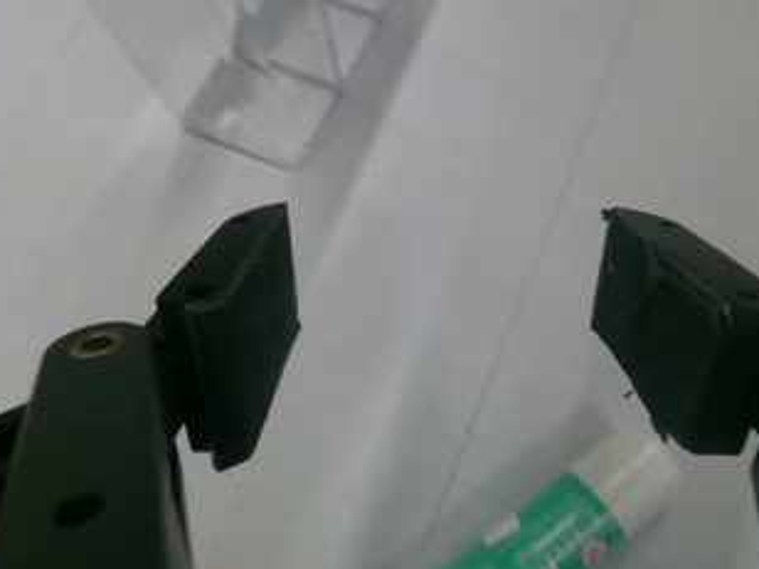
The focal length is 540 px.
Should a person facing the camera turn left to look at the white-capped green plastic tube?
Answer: Yes
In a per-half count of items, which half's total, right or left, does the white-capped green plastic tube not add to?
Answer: Left
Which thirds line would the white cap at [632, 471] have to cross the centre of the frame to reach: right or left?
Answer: Left
